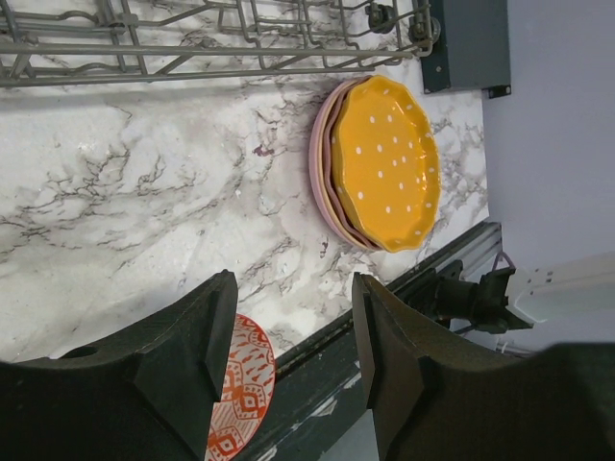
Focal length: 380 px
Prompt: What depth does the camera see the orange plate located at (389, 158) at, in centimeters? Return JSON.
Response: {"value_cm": 43.7}

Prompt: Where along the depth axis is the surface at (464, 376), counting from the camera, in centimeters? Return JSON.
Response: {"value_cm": 4.6}

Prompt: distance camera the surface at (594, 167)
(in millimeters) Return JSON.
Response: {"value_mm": 696}

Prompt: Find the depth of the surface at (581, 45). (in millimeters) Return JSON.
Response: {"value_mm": 659}

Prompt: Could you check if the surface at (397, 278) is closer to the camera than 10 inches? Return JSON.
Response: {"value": false}

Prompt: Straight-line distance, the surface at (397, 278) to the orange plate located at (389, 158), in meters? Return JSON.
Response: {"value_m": 0.196}

